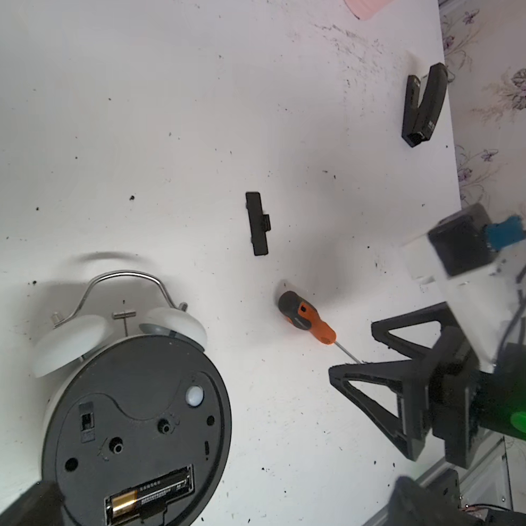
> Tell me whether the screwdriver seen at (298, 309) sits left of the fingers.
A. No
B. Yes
A.
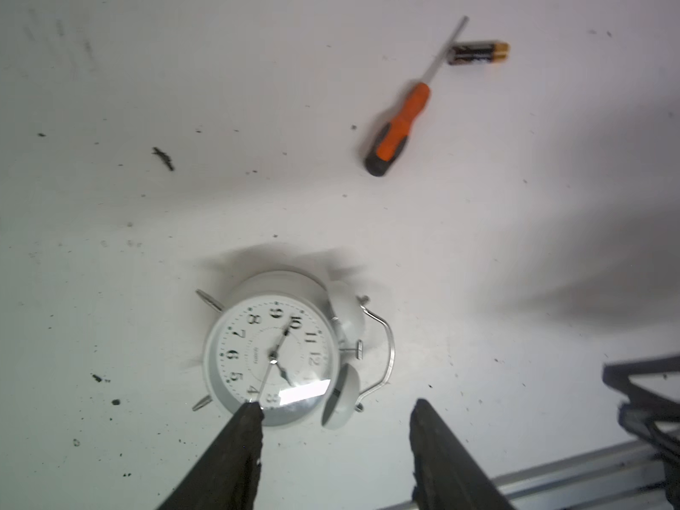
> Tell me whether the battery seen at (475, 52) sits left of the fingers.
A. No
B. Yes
A.
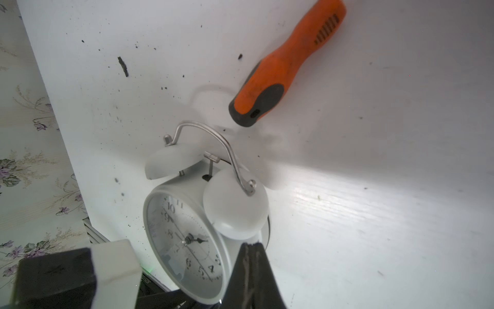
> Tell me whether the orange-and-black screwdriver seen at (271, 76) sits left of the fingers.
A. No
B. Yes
A.
